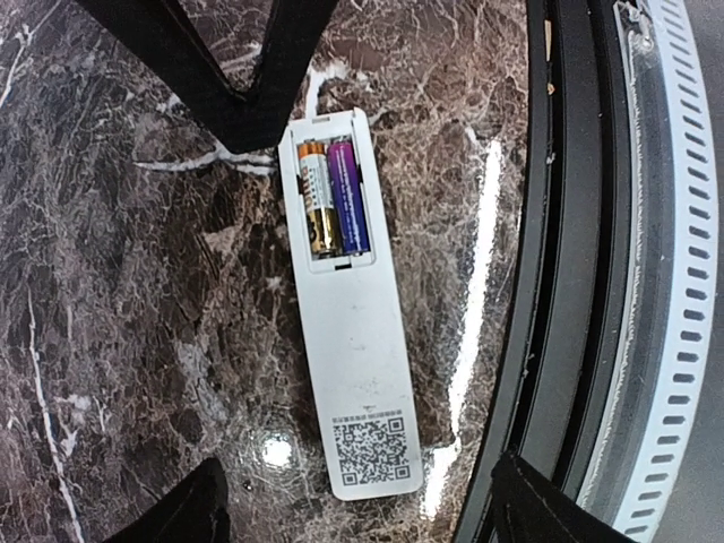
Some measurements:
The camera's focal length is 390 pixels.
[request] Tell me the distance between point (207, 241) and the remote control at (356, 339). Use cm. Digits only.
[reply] 7.9
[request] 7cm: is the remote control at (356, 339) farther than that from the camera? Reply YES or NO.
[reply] YES
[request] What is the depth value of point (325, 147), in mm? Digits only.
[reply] 141
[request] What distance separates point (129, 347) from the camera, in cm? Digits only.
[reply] 15.8
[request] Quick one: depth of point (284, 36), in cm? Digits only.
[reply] 7.3
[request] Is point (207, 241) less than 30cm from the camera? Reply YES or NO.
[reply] YES
